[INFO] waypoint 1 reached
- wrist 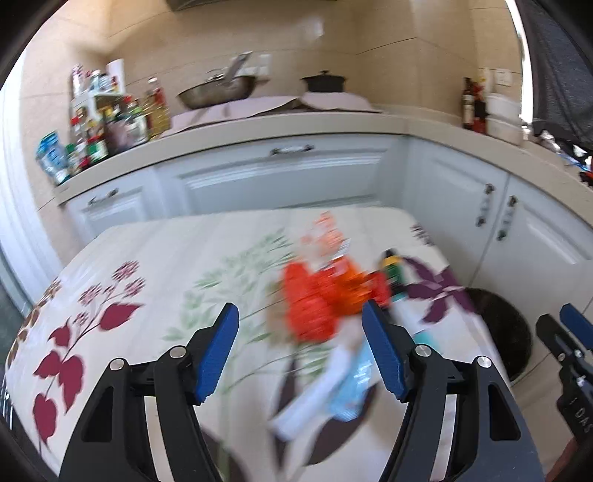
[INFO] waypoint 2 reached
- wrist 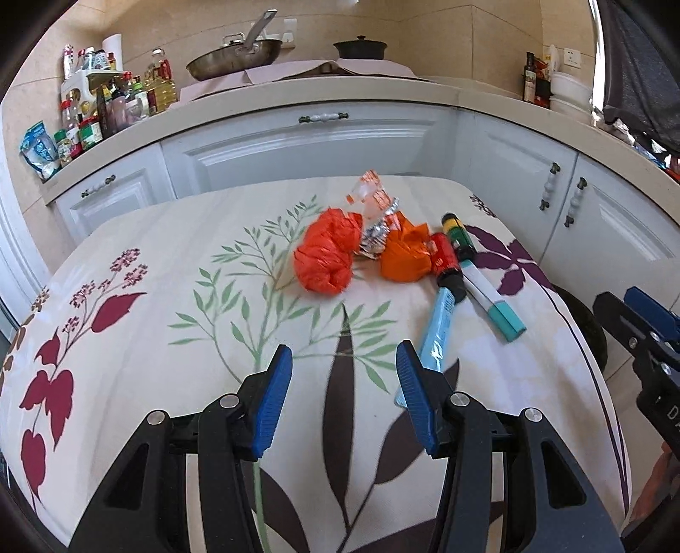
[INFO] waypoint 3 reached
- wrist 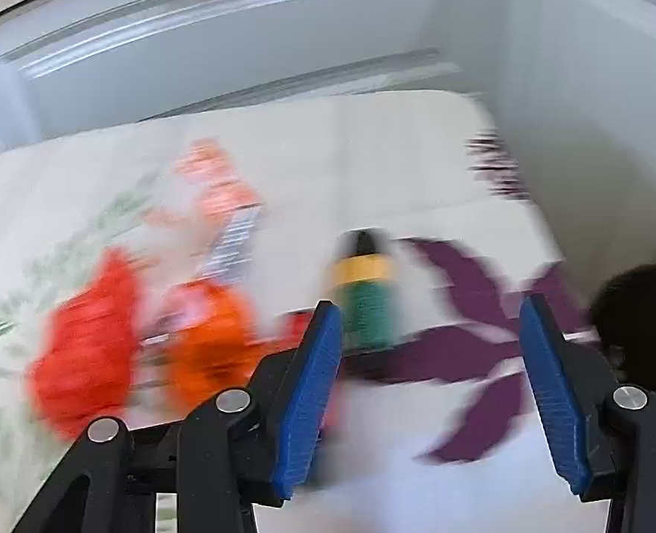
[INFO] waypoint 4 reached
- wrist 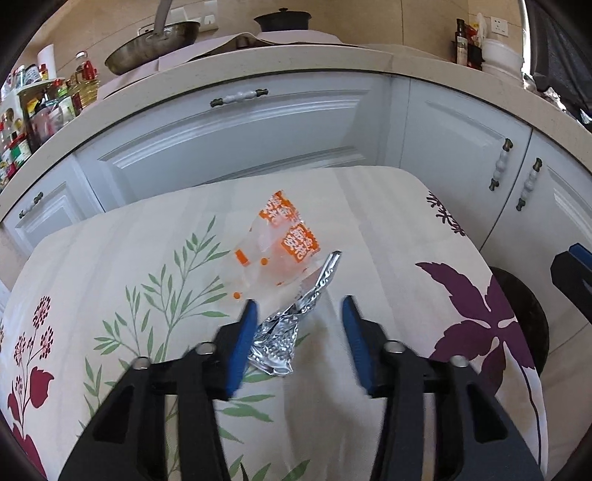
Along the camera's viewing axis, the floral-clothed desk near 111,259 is 18.9 centimetres out.
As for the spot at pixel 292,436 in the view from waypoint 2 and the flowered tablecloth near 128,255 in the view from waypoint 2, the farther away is the flowered tablecloth near 128,255 in the view from waypoint 2.
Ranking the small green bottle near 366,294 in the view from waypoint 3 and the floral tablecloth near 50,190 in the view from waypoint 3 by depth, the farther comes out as the floral tablecloth.
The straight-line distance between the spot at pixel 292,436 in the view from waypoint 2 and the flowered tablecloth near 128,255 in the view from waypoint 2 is 33.8 centimetres.
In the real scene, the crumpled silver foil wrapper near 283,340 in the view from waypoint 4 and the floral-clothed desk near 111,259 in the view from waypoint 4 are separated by 21.6 centimetres, point to point.
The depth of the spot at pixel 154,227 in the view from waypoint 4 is 21.8 centimetres.
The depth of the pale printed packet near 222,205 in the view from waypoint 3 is 23.7 centimetres.
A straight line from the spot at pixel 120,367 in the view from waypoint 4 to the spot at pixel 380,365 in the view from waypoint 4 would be 17.0 centimetres long.
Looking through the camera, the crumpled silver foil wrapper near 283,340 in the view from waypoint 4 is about 11.8 centimetres away.
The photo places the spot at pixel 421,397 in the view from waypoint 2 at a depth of 8.2 centimetres.
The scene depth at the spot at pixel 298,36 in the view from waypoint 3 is 56.1 centimetres.
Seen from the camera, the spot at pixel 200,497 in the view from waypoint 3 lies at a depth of 6.3 centimetres.
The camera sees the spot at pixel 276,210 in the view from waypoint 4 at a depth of 14.3 centimetres.
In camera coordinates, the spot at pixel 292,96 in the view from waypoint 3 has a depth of 62.7 centimetres.
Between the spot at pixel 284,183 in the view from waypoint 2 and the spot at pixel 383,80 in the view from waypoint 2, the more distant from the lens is the spot at pixel 383,80 in the view from waypoint 2.
